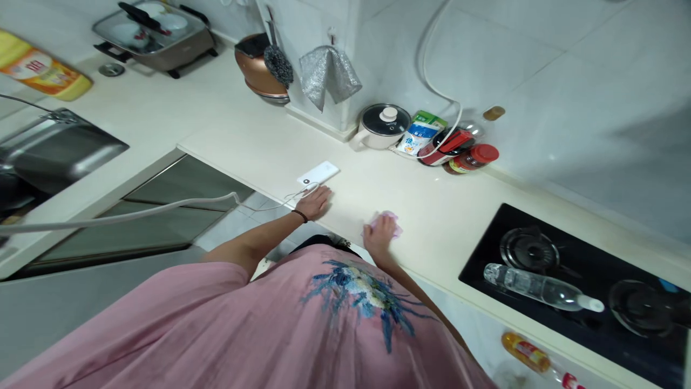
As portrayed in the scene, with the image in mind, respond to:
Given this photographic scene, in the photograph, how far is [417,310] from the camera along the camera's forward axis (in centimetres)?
21.9

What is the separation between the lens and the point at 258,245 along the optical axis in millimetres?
333

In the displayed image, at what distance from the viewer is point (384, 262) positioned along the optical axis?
0.47m

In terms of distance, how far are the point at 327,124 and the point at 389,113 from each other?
226mm

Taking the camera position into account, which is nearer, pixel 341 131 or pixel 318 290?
pixel 318 290

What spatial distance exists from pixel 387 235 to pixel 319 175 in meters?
0.34

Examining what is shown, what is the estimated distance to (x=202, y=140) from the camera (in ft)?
2.08

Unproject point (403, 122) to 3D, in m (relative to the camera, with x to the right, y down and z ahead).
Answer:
(0.198, -0.322, 0.589)

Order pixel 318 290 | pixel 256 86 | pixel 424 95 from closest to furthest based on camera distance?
1. pixel 318 290
2. pixel 424 95
3. pixel 256 86

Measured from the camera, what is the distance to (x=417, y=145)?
653 millimetres

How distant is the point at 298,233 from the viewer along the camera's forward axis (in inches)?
53.52

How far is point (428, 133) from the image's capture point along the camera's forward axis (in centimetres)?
62.2

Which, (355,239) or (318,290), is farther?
(355,239)

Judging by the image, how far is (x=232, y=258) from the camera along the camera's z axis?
0.884 ft

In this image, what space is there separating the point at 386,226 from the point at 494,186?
20.28 inches

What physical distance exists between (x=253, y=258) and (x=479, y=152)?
28.12 inches

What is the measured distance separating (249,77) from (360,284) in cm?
86.1

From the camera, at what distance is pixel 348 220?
0.65 metres

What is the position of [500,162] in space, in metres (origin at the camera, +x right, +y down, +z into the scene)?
(0.564, -0.148, 0.627)

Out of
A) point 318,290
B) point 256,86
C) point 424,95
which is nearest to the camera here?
point 318,290

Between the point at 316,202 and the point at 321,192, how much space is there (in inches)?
2.07

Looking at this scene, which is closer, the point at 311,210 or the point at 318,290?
the point at 318,290

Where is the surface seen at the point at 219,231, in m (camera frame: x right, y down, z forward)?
(-1.018, 0.408, 1.386)
